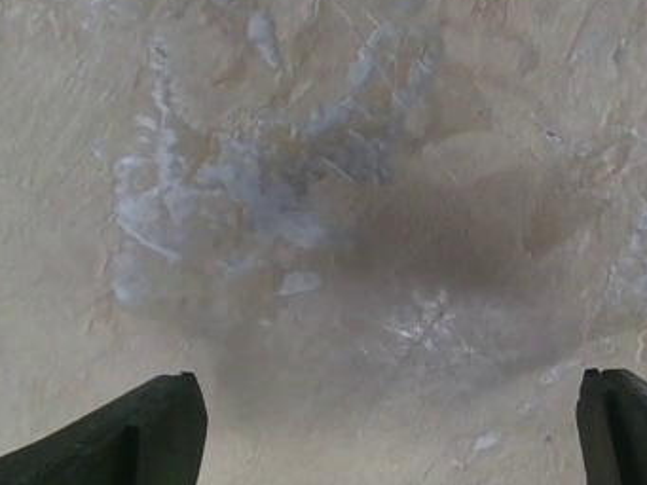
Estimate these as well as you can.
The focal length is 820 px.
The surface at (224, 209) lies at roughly 0.153 meters from the camera.
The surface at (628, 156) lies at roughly 0.139 meters from the camera.
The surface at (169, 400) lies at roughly 0.133 meters from the camera.
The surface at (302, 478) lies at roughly 0.178 meters from the camera.
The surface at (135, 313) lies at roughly 0.165 meters from the camera.
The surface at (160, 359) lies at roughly 0.169 meters from the camera.
